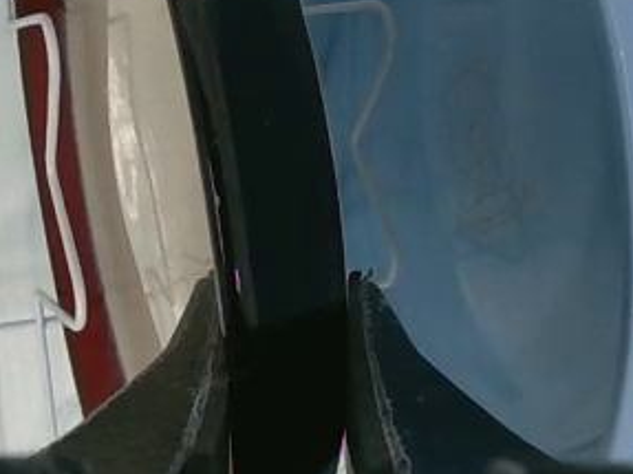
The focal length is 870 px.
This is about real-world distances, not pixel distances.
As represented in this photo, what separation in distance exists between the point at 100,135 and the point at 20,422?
13.5 cm

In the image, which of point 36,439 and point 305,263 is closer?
point 305,263

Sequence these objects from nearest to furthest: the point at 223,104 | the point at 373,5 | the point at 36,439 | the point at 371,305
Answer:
the point at 223,104 → the point at 371,305 → the point at 373,5 → the point at 36,439

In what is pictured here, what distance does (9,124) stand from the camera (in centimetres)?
29.2

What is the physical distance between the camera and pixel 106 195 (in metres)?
0.229

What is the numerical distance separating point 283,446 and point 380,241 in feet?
0.451

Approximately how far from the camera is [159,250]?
0.659ft

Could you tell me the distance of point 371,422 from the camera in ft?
0.291

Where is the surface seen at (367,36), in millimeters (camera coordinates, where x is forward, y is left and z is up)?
(249, -15, 59)

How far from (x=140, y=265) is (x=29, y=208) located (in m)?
0.103

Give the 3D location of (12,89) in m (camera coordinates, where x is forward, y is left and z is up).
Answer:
(0.290, 0.104, 0.051)

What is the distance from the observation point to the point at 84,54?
0.739 ft

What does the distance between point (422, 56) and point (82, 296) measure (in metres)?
0.117

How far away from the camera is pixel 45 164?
0.262 m

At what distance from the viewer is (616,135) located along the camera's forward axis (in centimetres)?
13.3

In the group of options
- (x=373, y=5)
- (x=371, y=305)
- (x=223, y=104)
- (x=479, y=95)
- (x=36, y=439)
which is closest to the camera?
(x=223, y=104)

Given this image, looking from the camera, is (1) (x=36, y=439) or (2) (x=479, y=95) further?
(1) (x=36, y=439)

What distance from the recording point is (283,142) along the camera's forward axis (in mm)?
116

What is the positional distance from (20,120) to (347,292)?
19.8 cm

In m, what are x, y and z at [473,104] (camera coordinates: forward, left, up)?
(0.210, -0.038, 0.032)

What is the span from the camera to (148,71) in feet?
0.637
